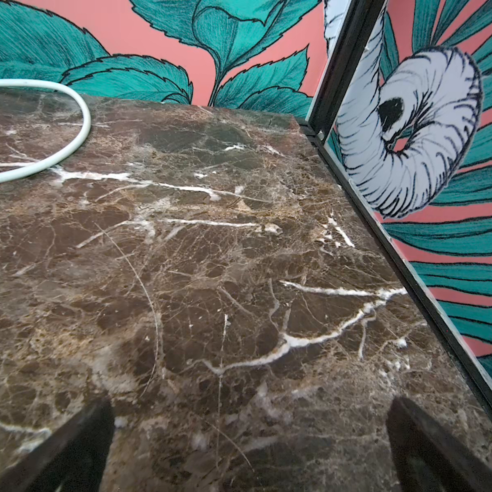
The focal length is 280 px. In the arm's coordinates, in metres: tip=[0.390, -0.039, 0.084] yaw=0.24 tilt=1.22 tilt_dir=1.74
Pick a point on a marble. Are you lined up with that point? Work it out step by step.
Marble: pixel (187, 284)
Where the gripper would land if it went straight down: (225, 453)
Error right in the picture ≈ -0.035 m
Error up in the picture ≈ 0.096 m
Picture right, in the arm's axes = (cos(yaw), sin(yaw)) = (cos(0.24), sin(0.24)) = (0.971, 0.238)
Picture up, in the arm's axes = (-sin(yaw), cos(yaw)) = (-0.238, 0.971)
Move = error right * picture right + error up * picture up = -0.035 * (0.971, 0.238) + 0.096 * (-0.238, 0.971) = (-0.057, 0.085) m
New position = tip + move = (0.390, -0.039) + (-0.057, 0.085) = (0.333, 0.046) m
Length of the move = sqrt((-0.057)^2 + 0.085^2) = 0.102 m
Lined up (within 0.02 m)? 0.102 >= 0.02, so no
